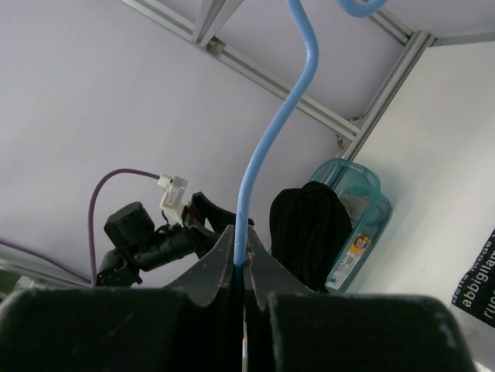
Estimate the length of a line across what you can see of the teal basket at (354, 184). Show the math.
Physical size ≈ 23.1 cm
Edge pixels: (346, 160), (361, 265)
Size in pixels = √((361 - 346)² + (265 - 160)²) = 106 px
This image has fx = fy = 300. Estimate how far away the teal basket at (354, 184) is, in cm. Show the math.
Depth = focal length × physical size / size in pixels = 300 × 23.1 / 106 = 65.4 cm
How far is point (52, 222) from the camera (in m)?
0.773
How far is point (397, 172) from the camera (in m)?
0.651
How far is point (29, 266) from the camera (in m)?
0.779
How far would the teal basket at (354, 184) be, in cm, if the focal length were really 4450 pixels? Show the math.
Depth = focal length × physical size / size in pixels = 4450 × 23.1 / 106 = 969.8 cm
